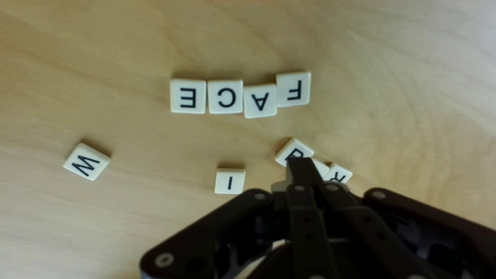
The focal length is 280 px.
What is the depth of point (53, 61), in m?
0.136
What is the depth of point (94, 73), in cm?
14.1
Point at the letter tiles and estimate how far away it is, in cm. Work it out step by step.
Pixel: (225, 98)
Opposite edges: (208, 97), (242, 96)
Size in the image = √((242 − 208)² + (97 − 96)²) = 34 px
Physical size ≈ 1.9 cm
Distance = focal length × physical size / size in the image = 280 × 1.9 / 34 = 15.6 cm
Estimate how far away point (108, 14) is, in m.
0.129
